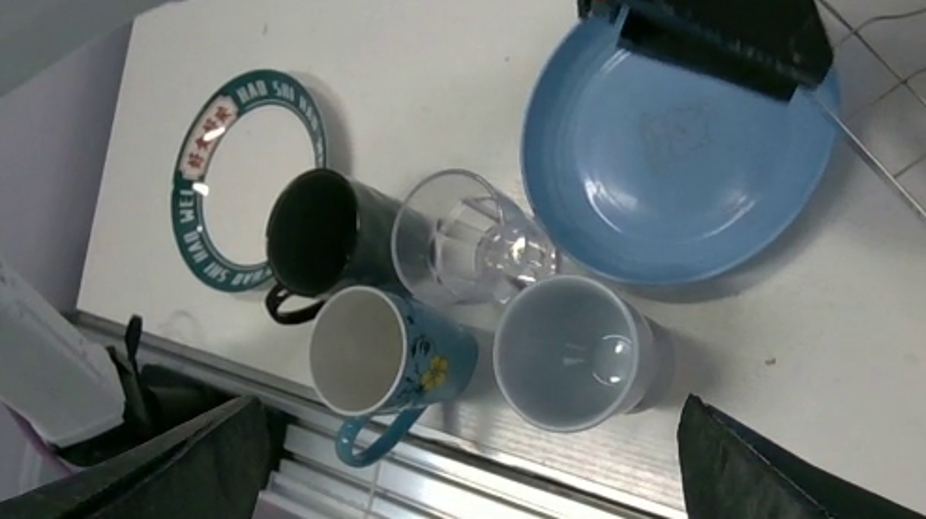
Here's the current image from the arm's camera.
(1) tcp to the large light-blue plate at (664, 171) along the approach axis, how far
a: 30.0 cm
b: 56.7 cm
Solution: a
(2) sideways offset the dark mug at (327, 223) vs gripper
a: left by 12.3 cm
b: right by 12.3 cm
Solution: a
(3) How much lateral travel brings the tool tip in line with the cup at (360, 355)?
a: right by 8.6 cm
b: left by 8.6 cm
Solution: b
(4) Q: lateral offset of the large light-blue plate at (664, 171) from the end effector's fingertips.
a: left by 11.2 cm
b: right by 11.2 cm
Solution: b
